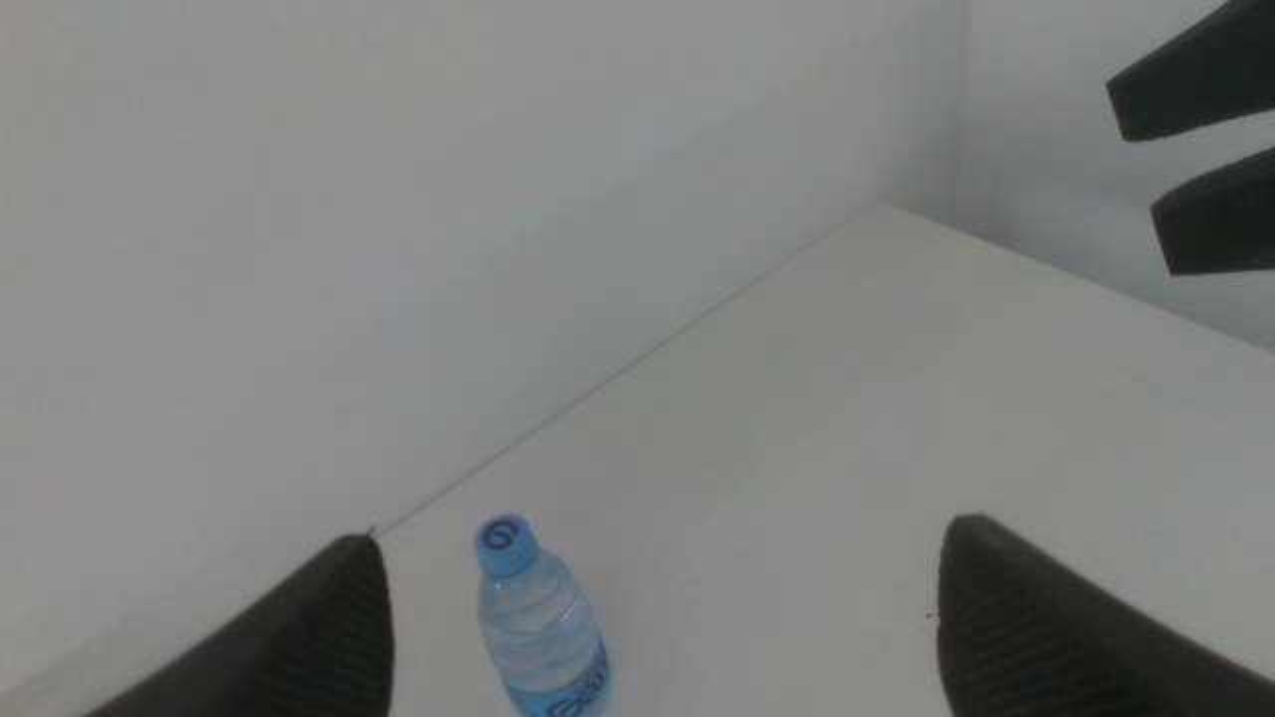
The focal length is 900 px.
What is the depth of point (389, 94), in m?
0.544
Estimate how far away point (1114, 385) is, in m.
0.682
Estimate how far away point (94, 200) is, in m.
0.469
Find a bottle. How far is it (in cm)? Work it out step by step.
Pixel: (538, 620)
Edges: (485, 634), (588, 603)
Span in pixels = √((588 - 485)² + (634 - 603)²) = 108 px
True span ≈ 6.1 cm
Depth = focal length · true span / span in pixels = 900 · 6.1 / 108 = 50.8 cm
